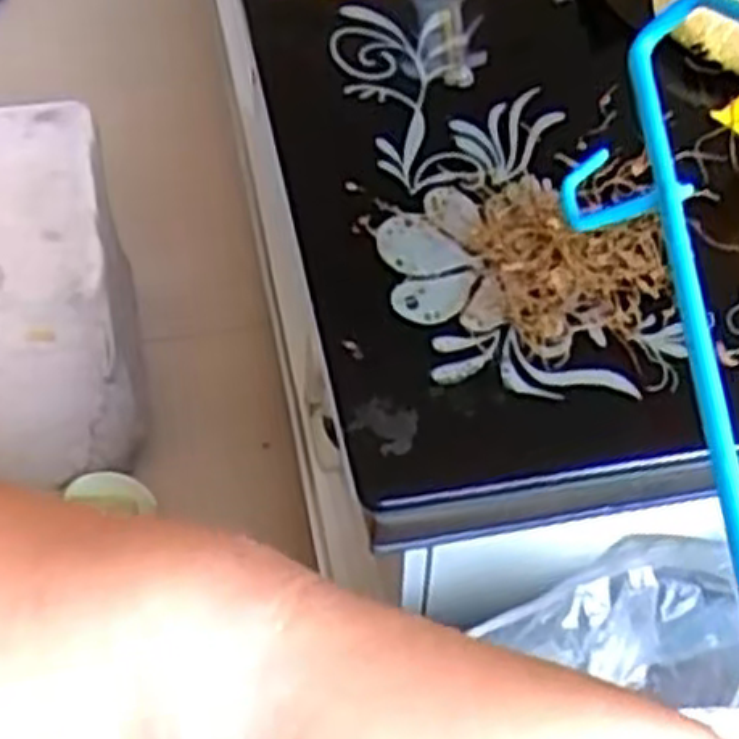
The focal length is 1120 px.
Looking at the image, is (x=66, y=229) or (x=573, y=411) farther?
(x=66, y=229)

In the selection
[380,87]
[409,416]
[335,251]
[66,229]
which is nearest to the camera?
[409,416]

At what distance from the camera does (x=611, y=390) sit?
532mm

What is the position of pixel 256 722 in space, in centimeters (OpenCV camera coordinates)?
(-1.8, 5.7, 17.8)

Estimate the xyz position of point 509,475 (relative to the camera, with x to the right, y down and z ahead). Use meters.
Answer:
(0.062, 0.047, 0.489)

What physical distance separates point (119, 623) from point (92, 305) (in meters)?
0.734

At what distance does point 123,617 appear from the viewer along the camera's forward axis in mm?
194

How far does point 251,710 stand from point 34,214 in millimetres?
833

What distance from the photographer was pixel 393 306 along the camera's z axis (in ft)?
1.856

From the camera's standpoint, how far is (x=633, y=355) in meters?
0.542

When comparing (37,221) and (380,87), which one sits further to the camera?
(37,221)

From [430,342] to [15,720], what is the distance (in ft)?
1.209

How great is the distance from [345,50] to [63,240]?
1.073 ft

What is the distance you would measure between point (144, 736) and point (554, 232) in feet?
1.437

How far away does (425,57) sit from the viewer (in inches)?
28.09

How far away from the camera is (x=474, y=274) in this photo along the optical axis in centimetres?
58.0

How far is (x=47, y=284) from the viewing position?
904mm

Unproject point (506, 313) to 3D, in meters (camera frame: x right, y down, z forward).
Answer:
(0.069, -0.028, 0.560)

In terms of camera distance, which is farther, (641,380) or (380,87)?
(380,87)

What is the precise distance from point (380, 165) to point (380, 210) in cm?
3.8

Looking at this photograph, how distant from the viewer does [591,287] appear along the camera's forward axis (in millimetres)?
567

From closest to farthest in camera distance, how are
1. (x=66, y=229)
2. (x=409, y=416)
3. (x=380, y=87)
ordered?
1. (x=409, y=416)
2. (x=380, y=87)
3. (x=66, y=229)

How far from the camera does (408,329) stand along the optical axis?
560 millimetres
